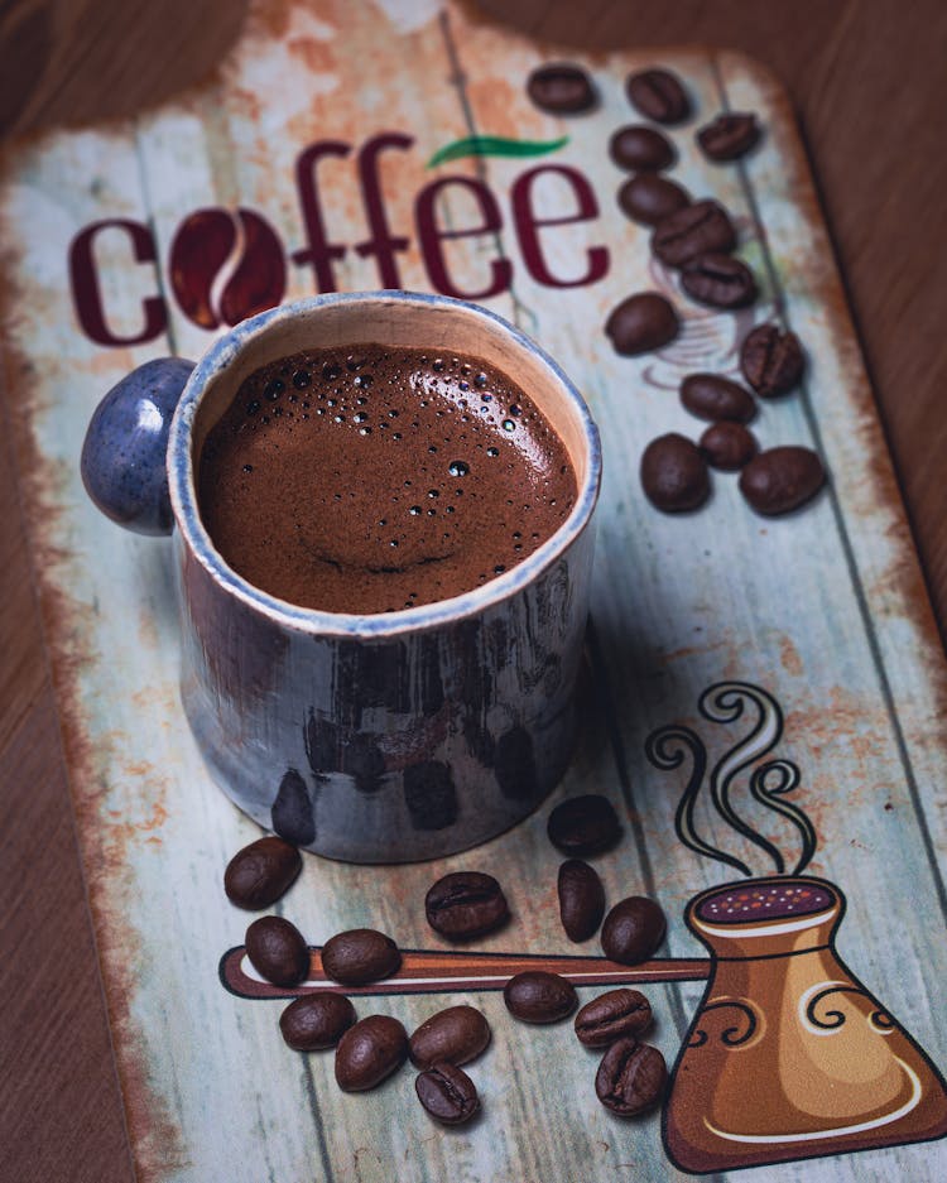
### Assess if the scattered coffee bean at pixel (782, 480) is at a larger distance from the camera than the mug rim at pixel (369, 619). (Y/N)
Y.

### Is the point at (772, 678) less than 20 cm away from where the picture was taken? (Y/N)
N.

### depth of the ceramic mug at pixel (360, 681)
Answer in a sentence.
The camera sees the ceramic mug at pixel (360, 681) at a depth of 38.1 cm.

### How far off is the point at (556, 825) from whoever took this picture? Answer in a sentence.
The distance from the camera to the point at (556, 825) is 42.1 cm.

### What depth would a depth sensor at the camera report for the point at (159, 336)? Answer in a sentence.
The scene depth at the point at (159, 336) is 46.3 cm.

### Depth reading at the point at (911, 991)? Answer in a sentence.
The point at (911, 991) is at a depth of 41.2 cm.

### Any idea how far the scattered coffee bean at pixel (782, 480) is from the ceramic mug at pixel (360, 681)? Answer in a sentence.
The segment joining the scattered coffee bean at pixel (782, 480) and the ceramic mug at pixel (360, 681) has a length of 9.6 cm.

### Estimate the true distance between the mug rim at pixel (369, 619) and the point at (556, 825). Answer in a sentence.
The mug rim at pixel (369, 619) and the point at (556, 825) are 6.2 cm apart.

